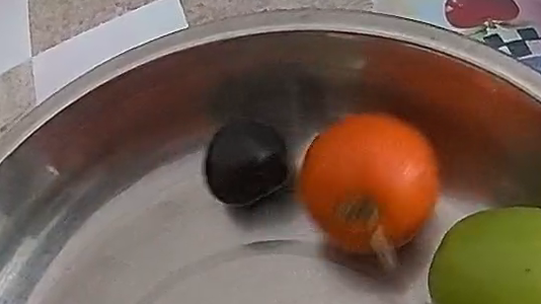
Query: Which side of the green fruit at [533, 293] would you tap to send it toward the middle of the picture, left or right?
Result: Right
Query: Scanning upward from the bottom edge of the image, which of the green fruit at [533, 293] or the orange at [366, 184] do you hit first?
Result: The green fruit
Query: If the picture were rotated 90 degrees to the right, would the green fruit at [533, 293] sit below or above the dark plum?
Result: Below
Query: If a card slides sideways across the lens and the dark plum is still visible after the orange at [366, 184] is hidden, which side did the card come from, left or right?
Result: Right
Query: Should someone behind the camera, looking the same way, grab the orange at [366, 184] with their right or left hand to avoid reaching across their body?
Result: Right
